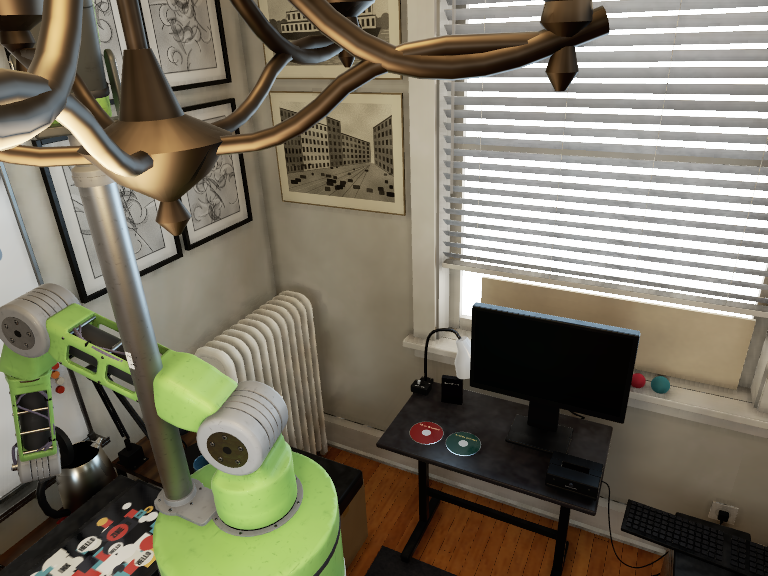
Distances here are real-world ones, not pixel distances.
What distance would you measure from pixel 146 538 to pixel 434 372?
1375mm

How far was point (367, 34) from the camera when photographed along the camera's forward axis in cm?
31.4

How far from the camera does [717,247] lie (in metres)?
2.425

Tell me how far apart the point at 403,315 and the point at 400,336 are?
0.111 metres

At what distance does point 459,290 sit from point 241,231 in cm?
97.4

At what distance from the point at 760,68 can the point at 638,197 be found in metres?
0.983

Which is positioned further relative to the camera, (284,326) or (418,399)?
(284,326)

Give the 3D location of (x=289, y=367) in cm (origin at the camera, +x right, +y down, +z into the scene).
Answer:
(-41.5, 34.9, 243.6)

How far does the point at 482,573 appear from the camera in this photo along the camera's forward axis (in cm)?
222.7

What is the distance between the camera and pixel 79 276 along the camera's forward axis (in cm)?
173.1

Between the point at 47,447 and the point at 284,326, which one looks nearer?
the point at 47,447

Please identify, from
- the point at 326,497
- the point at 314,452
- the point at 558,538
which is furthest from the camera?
the point at 314,452

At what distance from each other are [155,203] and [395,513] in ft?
5.486

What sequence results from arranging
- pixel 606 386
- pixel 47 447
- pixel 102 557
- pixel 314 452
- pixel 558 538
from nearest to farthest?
1. pixel 47 447
2. pixel 102 557
3. pixel 606 386
4. pixel 558 538
5. pixel 314 452

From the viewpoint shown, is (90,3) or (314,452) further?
(314,452)

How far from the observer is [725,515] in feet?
6.773

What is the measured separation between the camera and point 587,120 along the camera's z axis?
1.805 m

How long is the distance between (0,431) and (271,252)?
4.270 ft

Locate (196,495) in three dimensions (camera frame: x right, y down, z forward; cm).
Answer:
(-36.3, 40.2, 107.5)

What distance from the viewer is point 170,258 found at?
2.048 metres

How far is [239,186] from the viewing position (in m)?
2.334

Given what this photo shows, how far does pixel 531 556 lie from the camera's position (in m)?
2.289

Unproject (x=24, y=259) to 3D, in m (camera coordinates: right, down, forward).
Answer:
(-1.023, -0.081, 1.578)
